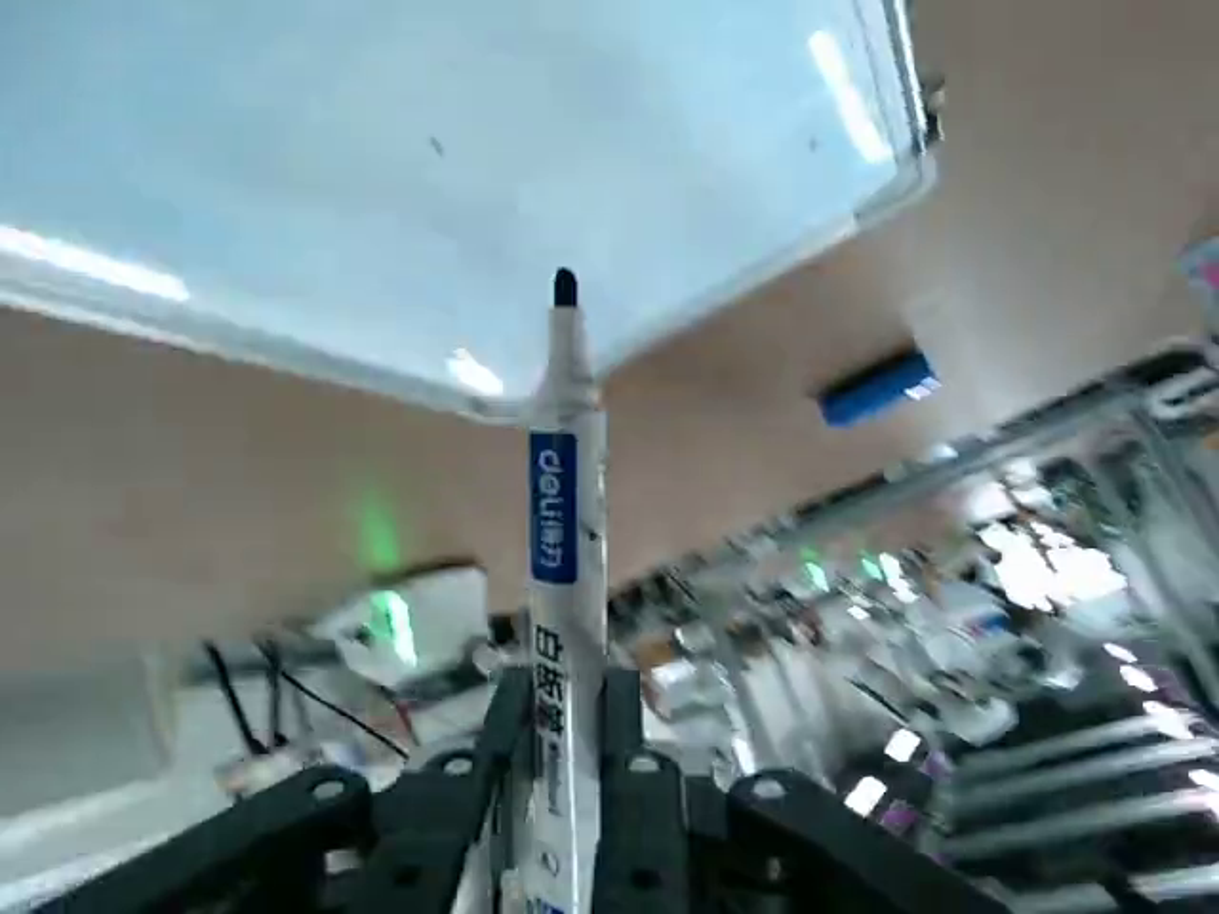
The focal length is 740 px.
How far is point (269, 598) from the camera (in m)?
0.730
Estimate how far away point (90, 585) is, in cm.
54.0
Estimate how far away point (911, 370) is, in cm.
69.2
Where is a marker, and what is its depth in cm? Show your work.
Location: (568, 419)
Edges: (532, 591), (605, 591)
Size in pixels = 605 - 532 = 73 px
True size ≈ 1.3 cm
Distance = focal length * true size / size in pixels = 740 * 1.3 / 73 = 13.2 cm
